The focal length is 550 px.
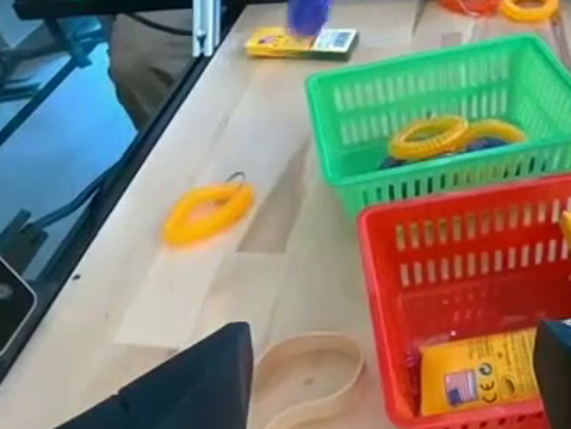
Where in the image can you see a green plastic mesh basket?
(459,118)

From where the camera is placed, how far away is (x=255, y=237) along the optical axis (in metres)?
0.345

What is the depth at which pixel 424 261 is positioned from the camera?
273 mm

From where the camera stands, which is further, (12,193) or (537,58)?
(12,193)

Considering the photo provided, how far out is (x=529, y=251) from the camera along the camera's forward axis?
10.57 inches

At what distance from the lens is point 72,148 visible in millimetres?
2125

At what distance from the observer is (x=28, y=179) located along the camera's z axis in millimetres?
2029

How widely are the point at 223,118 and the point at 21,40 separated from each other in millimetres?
2913

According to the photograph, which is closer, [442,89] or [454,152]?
[454,152]

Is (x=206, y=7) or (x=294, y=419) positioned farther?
(x=206, y=7)

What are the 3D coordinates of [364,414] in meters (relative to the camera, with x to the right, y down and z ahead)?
(0.036, 0.091, 0.244)

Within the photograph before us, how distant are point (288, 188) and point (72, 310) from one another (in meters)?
0.151

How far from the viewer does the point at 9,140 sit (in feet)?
7.441

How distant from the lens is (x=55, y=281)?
1.152ft

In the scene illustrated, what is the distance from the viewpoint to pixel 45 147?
2.167 meters

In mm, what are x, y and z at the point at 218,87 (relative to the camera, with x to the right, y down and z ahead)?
(-55, -108, 491)

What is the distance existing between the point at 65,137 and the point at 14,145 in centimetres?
19.9

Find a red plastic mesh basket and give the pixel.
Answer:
(478, 302)

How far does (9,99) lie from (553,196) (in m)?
2.664
